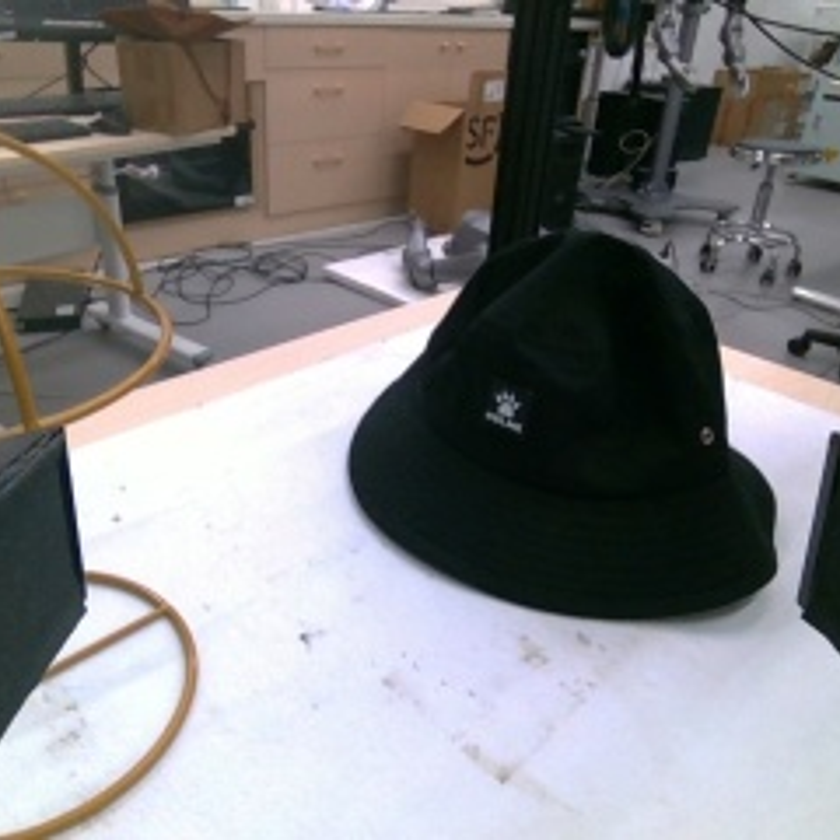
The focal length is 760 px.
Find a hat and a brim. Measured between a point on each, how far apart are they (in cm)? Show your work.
Hat: at (547, 467), depth: about 44.0 cm
Brim: at (666, 554), depth: about 42.1 cm
Offset across the image: about 7.8 cm
Depth offset = 44.0 - 42.1 = 1.9 cm
Straight-line distance = sqrt(offset across the image^2 + depth offset^2) = sqrt(7.8^2 + 1.9^2) = 8.0 cm
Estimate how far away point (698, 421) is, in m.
0.42
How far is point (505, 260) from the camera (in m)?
0.50
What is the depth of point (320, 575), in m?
0.43
